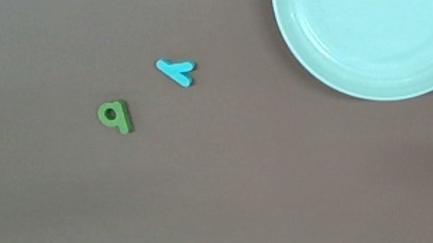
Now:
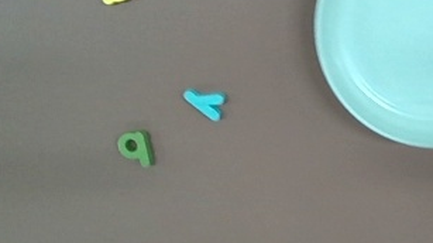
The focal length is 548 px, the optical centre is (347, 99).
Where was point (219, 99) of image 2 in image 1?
[189, 66]
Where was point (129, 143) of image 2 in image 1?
[108, 112]
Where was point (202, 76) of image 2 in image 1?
[172, 46]
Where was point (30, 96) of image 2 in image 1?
[15, 73]
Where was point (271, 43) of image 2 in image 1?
[233, 11]
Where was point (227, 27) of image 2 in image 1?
out of view
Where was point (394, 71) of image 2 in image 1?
[348, 32]
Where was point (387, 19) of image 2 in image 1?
out of view
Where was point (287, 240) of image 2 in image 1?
[260, 198]
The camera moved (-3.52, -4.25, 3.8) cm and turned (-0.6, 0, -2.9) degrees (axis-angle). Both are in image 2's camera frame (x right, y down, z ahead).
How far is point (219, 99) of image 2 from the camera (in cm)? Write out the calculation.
Same point in image 1: (189, 66)
Lens distortion: small
Corrected for the turn = (189, 66) rotated by (0.6, 0, 2.9) degrees = (191, 52)
Shift in y = 52 − 99 = -47 px
Pixels from centre = 52 − 99 = -47 px
Depth = (focal length × move down − pixels from centre × move ahead) ÷ shift = (548 × (-4.25) − (-47) × 3.8) ÷ (-47) = (-2329 − (-178.6)) ÷ (-47) = -2150.4 ÷ (-47) = 45.8 cm
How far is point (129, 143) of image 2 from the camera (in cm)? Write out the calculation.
Same point in image 1: (108, 112)
Lens distortion: small
Corrected for the turn = (108, 112) rotated by (0.6, 0, 2.9) degrees = (108, 94)
Shift in y = 94 − 143 = -49 px
Pixels from centre = 94 − 99 = -5 px
Depth = (focal length × move down − pixels from centre × move ahead) ÷ shift = (548 × (-4.25) − (-5) × 3.8) ÷ (-49) = (-2329 − (-19)) ÷ (-49) = -2310 ÷ (-49) = 47.1 cm
